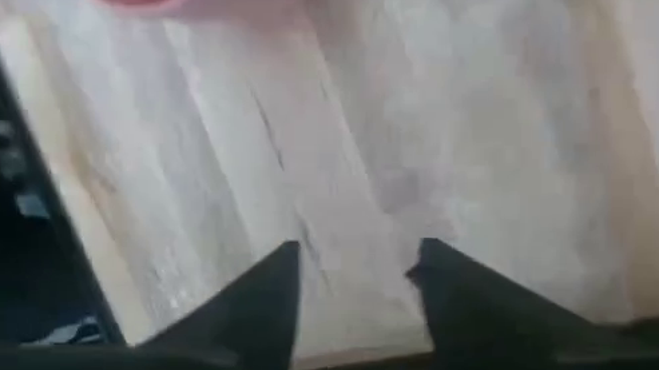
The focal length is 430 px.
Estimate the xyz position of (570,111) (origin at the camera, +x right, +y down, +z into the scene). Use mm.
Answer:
(112, -34, 204)

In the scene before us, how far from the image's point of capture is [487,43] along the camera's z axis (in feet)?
0.682

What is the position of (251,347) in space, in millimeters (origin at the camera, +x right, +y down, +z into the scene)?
(-11, 22, 58)

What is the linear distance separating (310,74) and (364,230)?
9.2cm

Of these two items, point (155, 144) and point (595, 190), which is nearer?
point (595, 190)

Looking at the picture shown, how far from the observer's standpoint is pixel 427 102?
0.222 meters

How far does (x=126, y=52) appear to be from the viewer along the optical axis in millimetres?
269

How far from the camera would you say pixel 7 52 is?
0.298 meters

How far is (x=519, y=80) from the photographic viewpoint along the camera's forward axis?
0.207m

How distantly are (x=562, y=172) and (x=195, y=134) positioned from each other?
20.4cm

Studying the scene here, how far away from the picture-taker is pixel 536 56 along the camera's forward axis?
8.00 inches

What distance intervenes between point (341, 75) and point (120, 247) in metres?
0.202

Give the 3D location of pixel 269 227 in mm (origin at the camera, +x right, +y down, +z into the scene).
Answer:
(-37, 26, 265)

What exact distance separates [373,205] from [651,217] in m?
0.131

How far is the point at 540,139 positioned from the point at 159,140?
22.1 centimetres

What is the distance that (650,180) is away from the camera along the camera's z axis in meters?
0.201

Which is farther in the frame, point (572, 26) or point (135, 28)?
point (135, 28)

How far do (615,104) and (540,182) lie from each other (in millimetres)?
47

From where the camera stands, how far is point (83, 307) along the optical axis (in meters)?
0.330

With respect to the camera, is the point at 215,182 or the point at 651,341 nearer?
the point at 651,341

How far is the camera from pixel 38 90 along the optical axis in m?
0.298
